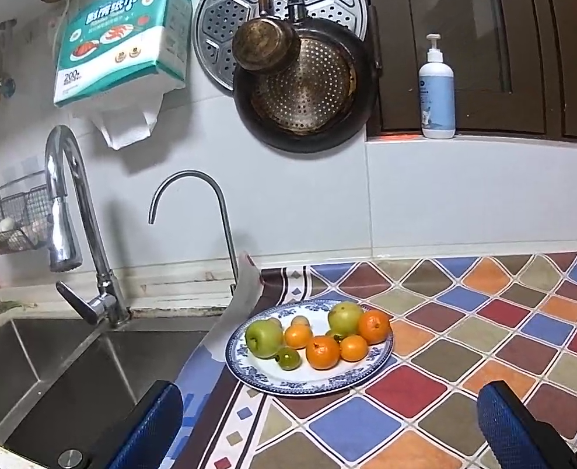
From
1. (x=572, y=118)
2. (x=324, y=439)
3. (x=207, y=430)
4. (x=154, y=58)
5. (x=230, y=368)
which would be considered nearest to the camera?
(x=324, y=439)

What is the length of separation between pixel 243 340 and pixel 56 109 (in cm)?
64.8

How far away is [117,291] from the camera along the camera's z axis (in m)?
0.638

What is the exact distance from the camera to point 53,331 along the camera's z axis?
2.138ft

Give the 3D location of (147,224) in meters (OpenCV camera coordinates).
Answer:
(-0.282, -0.025, 0.681)

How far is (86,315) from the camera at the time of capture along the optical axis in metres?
0.563

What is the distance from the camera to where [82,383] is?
18.34 inches

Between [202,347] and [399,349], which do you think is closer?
[399,349]

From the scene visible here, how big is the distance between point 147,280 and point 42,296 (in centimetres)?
36.4

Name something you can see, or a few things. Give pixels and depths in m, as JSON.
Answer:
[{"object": "soap bottle", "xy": [437, 90], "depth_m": 0.527}, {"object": "chequered mat", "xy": [451, 410], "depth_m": 0.303}, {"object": "double steel sink", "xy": [42, 370], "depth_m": 0.510}, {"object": "blue-rimmed white plate", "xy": [270, 384], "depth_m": 0.376}]

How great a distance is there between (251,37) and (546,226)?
0.604 m

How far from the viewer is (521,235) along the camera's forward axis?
1.854ft

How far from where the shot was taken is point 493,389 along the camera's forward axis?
0.087 m

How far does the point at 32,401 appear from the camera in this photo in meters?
0.420

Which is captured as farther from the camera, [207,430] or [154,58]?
[154,58]

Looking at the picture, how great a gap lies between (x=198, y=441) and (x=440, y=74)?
2.043 feet

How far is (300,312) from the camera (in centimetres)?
53.8

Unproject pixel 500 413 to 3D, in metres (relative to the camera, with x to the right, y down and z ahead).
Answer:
(0.059, 0.049, 0.078)
